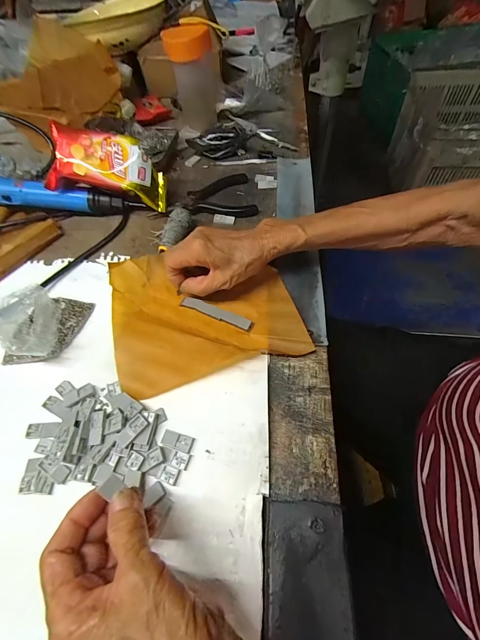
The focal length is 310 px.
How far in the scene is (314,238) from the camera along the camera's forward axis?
1.048 feet

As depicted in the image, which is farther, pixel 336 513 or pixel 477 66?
pixel 477 66

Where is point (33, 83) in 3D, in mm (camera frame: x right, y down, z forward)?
(-394, -451, 594)

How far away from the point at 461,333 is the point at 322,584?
0.98 metres

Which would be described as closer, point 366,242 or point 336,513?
point 336,513

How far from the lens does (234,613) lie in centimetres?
21.1

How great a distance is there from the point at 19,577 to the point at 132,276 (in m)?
0.28

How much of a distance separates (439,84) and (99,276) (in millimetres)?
1757

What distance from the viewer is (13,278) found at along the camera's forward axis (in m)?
0.41

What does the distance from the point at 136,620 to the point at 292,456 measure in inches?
6.12

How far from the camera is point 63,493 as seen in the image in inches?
10.17

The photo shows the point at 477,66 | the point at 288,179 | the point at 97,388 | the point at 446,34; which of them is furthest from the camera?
the point at 446,34

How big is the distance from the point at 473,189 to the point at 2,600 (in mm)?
499

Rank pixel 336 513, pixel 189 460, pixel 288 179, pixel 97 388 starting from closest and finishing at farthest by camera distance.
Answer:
pixel 336 513 < pixel 189 460 < pixel 97 388 < pixel 288 179

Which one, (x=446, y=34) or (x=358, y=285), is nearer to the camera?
(x=358, y=285)

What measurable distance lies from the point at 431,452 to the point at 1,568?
1.217 ft

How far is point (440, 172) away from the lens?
4.151 ft

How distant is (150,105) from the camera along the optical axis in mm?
637

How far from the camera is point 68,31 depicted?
1.923ft

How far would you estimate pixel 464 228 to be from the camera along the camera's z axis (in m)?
0.30

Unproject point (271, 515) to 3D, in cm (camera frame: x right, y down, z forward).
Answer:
(2.4, 14.8, 23.5)

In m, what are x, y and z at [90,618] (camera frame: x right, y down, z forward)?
(-0.072, 0.144, 0.150)

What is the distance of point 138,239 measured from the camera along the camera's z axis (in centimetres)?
43.2
